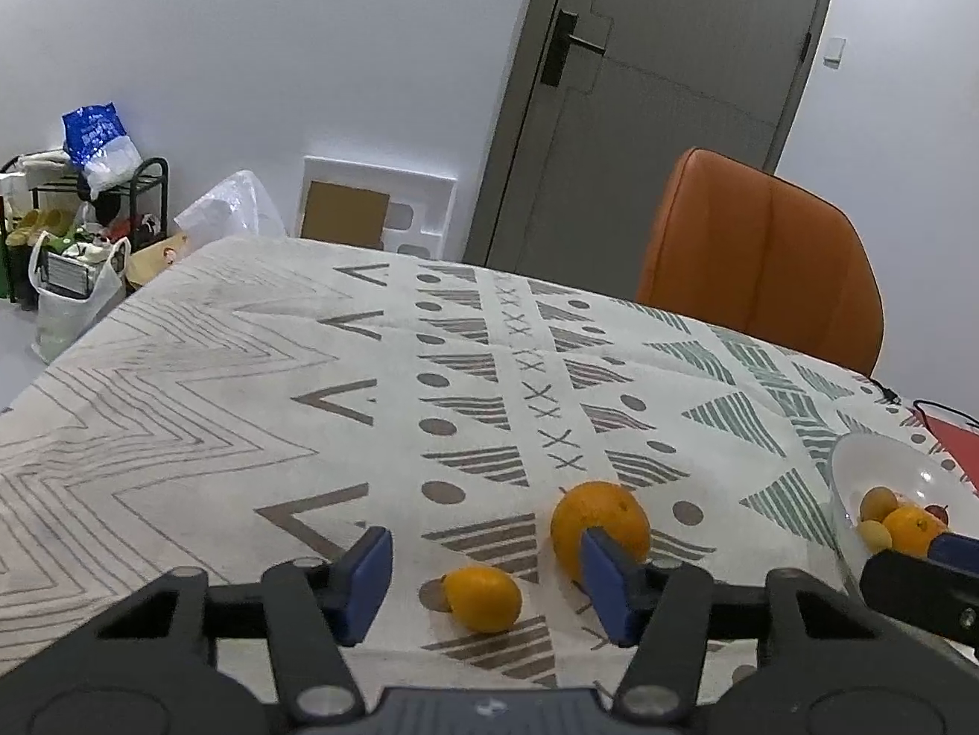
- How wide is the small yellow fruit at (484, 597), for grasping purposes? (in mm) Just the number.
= 26
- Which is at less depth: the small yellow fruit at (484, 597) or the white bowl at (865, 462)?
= small yellow fruit
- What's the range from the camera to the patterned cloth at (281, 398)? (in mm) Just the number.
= 262
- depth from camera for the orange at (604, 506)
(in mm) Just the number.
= 207
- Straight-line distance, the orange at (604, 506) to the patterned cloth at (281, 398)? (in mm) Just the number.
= 163
